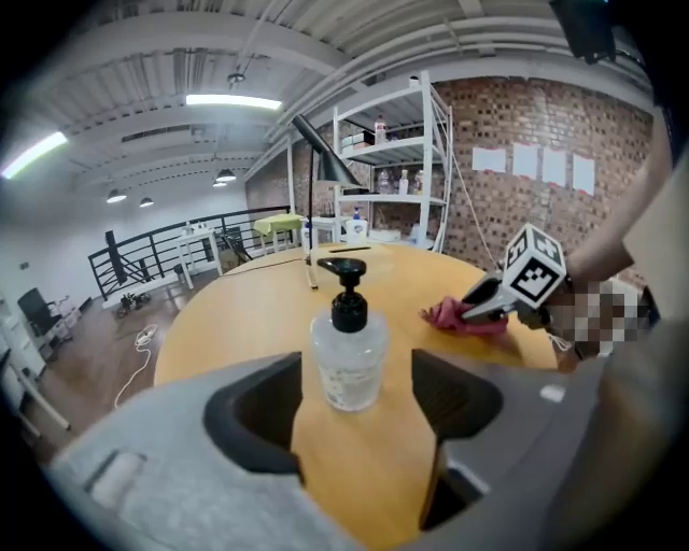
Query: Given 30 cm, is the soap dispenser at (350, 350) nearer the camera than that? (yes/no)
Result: yes
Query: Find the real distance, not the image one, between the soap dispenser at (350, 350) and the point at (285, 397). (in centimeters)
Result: 5.9
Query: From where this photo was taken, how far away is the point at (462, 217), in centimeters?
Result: 126.8
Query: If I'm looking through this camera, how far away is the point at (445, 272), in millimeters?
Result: 489
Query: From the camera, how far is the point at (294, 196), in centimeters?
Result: 315.2
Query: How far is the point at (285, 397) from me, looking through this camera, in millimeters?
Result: 62
